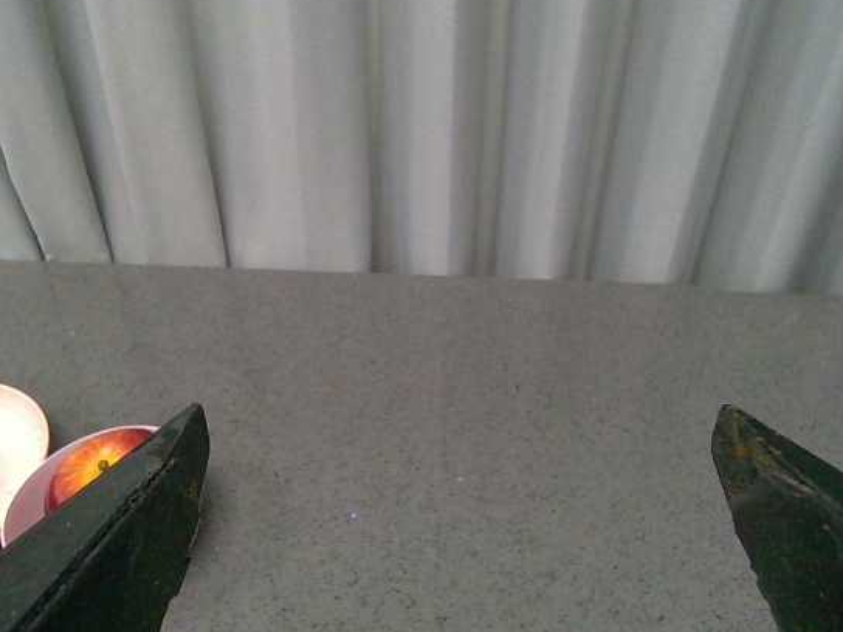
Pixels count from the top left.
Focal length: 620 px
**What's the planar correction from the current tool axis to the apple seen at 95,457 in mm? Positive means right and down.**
-201, 222

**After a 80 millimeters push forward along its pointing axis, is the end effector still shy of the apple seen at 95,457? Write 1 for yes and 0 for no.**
1

